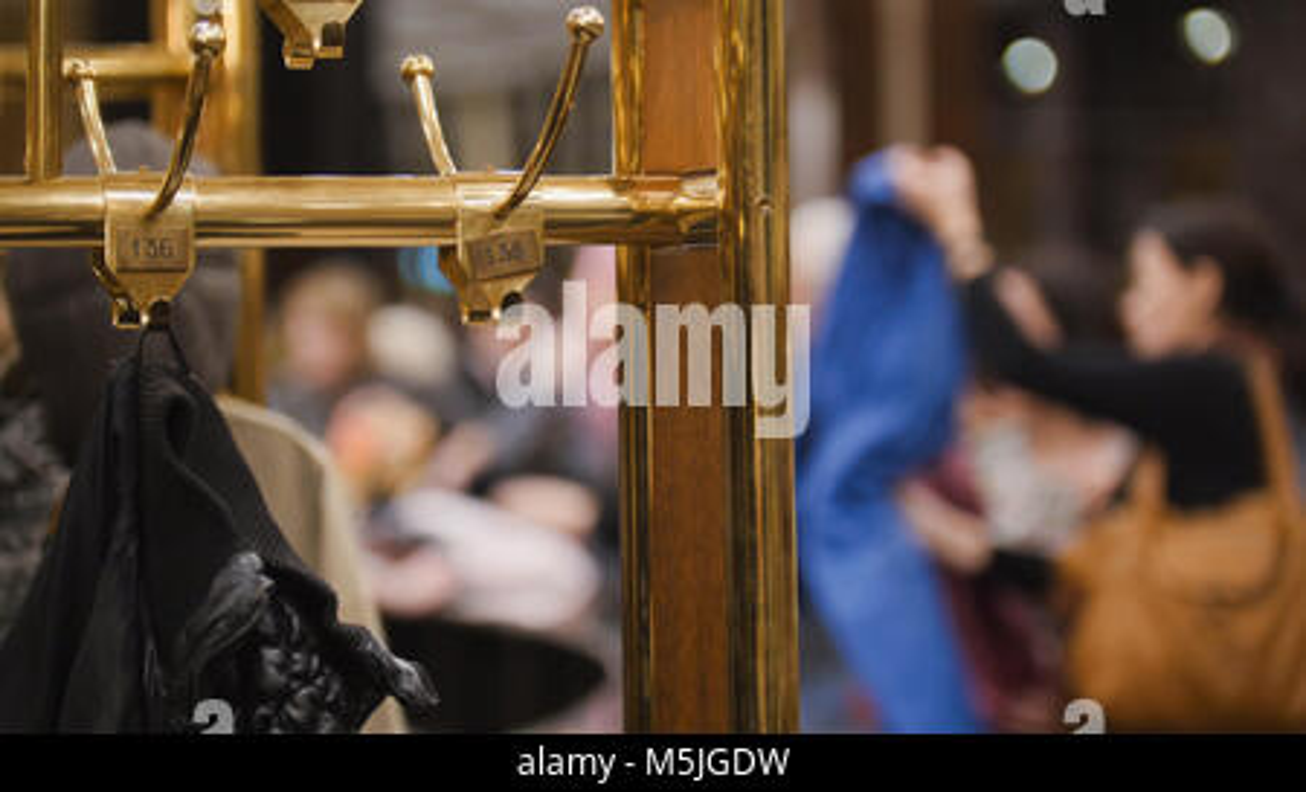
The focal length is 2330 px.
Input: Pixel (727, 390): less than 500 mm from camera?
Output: no
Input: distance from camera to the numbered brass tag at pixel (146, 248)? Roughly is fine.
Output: 979 mm
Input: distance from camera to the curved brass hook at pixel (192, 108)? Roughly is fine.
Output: 952 mm
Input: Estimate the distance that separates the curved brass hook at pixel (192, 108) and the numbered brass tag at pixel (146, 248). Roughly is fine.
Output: 66 mm
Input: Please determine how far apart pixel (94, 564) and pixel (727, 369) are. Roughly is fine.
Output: 290 mm
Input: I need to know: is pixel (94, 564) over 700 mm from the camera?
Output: yes
